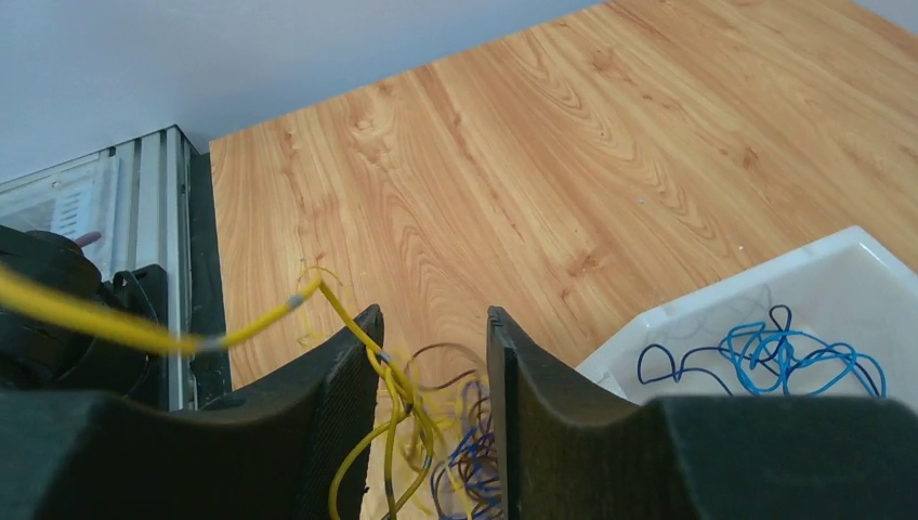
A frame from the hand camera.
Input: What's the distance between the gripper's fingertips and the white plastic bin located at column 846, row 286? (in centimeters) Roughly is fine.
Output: The gap from the gripper tips to the white plastic bin located at column 846, row 286 is around 26 cm.
